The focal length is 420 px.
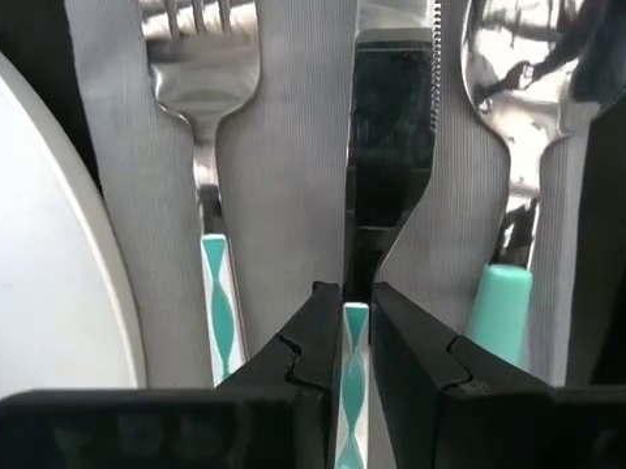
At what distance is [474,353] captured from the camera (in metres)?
0.068

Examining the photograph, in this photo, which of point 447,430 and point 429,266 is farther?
point 429,266

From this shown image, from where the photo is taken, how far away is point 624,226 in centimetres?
9.7

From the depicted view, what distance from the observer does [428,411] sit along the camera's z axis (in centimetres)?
6.5

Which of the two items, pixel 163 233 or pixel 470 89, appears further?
pixel 163 233

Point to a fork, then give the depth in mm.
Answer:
(202,78), 103 mm

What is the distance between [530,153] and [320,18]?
0.056m

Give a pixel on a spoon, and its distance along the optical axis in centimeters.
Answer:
(502,106), 8.8 centimeters

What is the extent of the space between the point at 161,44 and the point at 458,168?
0.250 feet

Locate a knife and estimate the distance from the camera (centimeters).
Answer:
(385, 155), 9.1 centimeters

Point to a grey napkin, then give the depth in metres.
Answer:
(287, 196), 0.109 metres

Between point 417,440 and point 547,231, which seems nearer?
point 417,440

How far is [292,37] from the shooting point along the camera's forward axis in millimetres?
98

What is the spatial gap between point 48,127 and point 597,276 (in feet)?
0.466

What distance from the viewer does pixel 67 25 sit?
0.362ft

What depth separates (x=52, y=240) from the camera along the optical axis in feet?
0.410

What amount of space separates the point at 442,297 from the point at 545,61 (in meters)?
0.058

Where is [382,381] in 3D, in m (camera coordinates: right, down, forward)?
(0.015, 0.032, 0.091)

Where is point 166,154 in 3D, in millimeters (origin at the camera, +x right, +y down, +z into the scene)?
(-37, -20, 109)

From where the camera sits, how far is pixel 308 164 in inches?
4.17

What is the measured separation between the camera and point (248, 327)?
0.392 feet
